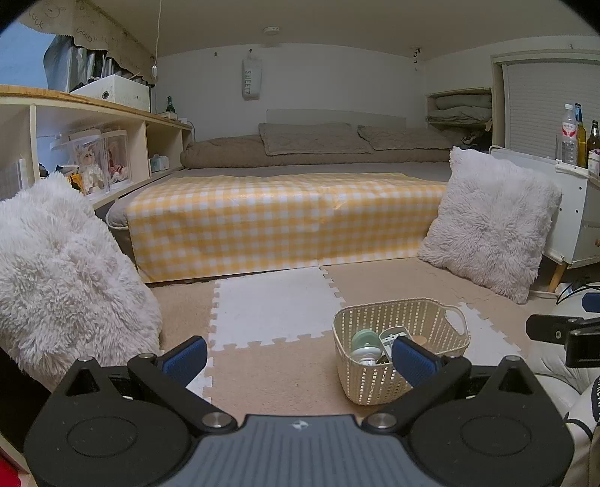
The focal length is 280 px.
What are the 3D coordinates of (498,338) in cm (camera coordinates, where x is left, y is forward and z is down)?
(-41.3, 46.1, 13.5)

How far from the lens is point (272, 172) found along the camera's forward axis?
1.55 meters

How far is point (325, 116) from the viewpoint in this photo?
1.95 metres

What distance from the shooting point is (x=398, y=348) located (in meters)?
0.13

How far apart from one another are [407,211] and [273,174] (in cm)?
98.3

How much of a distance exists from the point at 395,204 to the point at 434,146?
1559 millimetres

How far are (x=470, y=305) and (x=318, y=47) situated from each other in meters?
2.13

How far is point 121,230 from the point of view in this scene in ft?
2.08

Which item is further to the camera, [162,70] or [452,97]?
[452,97]

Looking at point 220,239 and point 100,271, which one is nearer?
point 100,271

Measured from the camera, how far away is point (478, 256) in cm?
62.3

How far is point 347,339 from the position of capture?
454 millimetres

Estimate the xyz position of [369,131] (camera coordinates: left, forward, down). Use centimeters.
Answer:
(-54.1, 192.0, -109.5)

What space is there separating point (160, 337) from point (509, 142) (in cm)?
210.4

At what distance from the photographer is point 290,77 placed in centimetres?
174.4

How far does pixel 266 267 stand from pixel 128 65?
60.09 inches

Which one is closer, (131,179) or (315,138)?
(131,179)

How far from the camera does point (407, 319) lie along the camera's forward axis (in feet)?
1.50

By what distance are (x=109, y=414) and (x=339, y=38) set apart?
92.42 inches

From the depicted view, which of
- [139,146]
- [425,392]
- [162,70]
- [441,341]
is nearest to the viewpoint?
[425,392]

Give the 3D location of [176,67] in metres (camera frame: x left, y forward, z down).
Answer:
(0.924, 1.532, -1.547)

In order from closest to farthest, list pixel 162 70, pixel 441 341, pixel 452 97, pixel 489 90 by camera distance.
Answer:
pixel 441 341 < pixel 489 90 < pixel 162 70 < pixel 452 97

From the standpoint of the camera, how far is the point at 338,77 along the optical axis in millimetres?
1799
